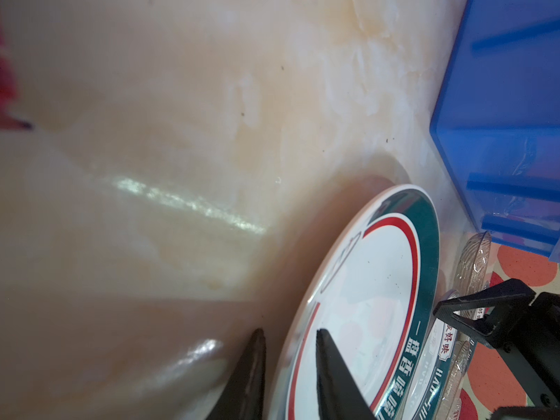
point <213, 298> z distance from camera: 8.1 centimetres.
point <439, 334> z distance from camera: 29.6 centimetres.
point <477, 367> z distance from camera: 66.5 centimetres.
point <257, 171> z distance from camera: 8.2 centimetres.
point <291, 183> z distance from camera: 9.3 centimetres.
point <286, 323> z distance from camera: 10.8 centimetres.
